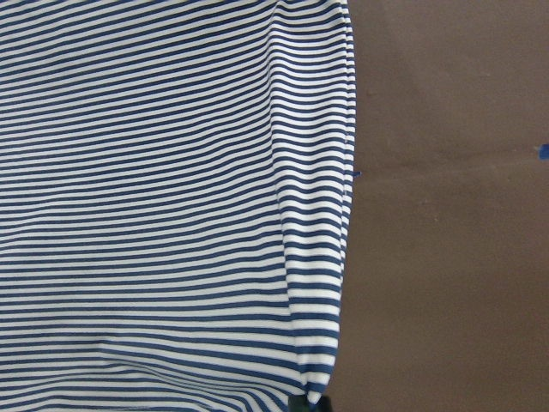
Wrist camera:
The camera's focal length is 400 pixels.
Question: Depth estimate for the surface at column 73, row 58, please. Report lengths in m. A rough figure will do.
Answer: About 0.32m

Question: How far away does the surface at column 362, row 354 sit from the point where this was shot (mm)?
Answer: About 313mm

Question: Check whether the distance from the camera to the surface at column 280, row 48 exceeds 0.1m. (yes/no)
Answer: Yes

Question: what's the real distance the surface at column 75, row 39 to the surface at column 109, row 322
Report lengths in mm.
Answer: About 220mm

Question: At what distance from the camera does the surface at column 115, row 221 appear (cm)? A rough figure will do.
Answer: About 28cm

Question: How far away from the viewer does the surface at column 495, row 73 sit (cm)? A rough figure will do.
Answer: About 26cm

